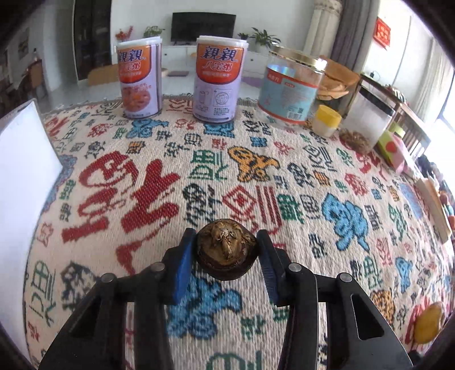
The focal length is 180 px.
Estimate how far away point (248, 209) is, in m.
0.15
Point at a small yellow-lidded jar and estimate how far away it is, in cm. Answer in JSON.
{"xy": [327, 121], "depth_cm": 24.2}
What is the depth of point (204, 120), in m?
0.23
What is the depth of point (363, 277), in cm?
11.6
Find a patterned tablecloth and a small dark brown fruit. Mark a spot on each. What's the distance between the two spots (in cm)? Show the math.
Patterned tablecloth: at (159, 182), depth ≈ 15.8 cm
Small dark brown fruit: at (224, 242), depth ≈ 9.3 cm
Difference in the image plane ≈ 7.1 cm
Depth difference = 15.8 - 9.3 = 6.5 cm
Total distance = √(difference in the image plane² + depth difference²) = √(7.1² + 6.5²) = 9.6 cm
